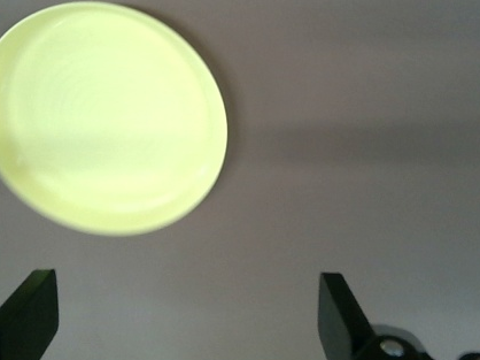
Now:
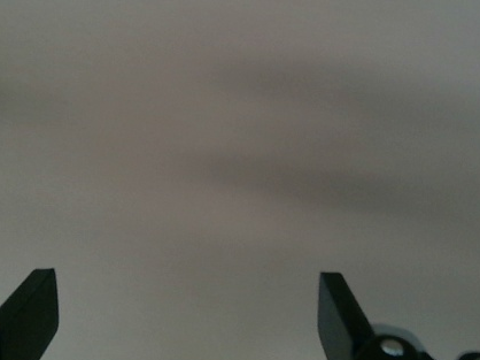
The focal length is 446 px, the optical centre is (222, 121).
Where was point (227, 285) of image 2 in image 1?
[36, 248]
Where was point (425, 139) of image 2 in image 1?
[190, 10]
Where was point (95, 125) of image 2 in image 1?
out of view
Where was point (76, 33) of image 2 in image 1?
out of view
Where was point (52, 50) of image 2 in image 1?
out of view
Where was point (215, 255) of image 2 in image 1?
[4, 215]
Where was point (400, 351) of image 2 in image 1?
on the gripper
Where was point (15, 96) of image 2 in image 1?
out of view
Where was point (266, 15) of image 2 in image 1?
out of view
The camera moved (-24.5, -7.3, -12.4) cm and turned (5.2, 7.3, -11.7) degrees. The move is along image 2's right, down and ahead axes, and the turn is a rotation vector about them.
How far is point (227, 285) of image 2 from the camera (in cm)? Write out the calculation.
Same point in image 1: (36, 248)
Lens distortion: small
Without the rotation = (36, 248) rotated by (-5.2, -7.3, 11.7) degrees = (-70, 252)
Disparity in x = -70 - 227 = -297 px
Pixels from centre = -70 - 222 = -292 px
Depth = (focal length * move right - pixels from centre * move ahead) / disparity = (446 * (-24.5) - (-292) * (-12.4)) / (-297) = (-10927 - 3620.8) / (-297) = -14547.8 / (-297) = 49.0 cm
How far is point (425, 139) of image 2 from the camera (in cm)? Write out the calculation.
Same point in image 1: (190, 10)
Lens distortion: small
Without the rotation = (190, 10) rotated by (-5.2, -7.3, 11.7) degrees = (153, 41)
Disparity in x = 153 - 425 = -272 px
Pixels from centre = 153 - 222 = -69 px
Depth = (focal length * move right - pixels from centre * move ahead) / disparity = (446 * (-24.5) - (-69) * (-12.4)) / (-272) = (-10927 - 855.6) / (-272) = -11782.6 / (-272) = 43.3 cm
